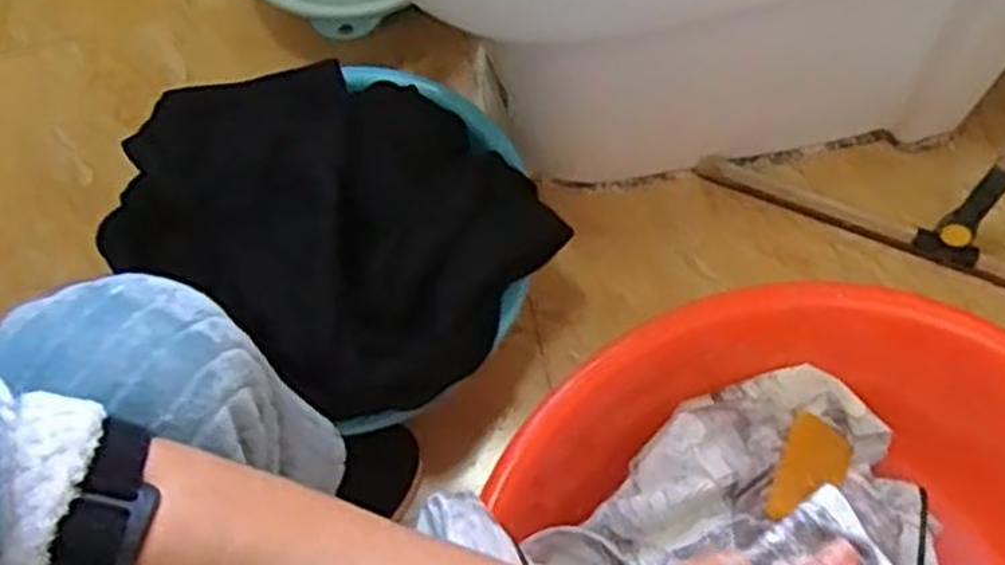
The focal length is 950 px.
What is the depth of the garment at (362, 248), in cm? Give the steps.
Opposite edges: (162, 96), (502, 336)
Physical size: about 33.4 cm
Size in pixels = sqrt((502 - 162)^2 + (336 - 96)^2) = 416 px
Depth = focal length * physical size / size in pixels = 950 * 33.4 / 416 = 76.3 cm
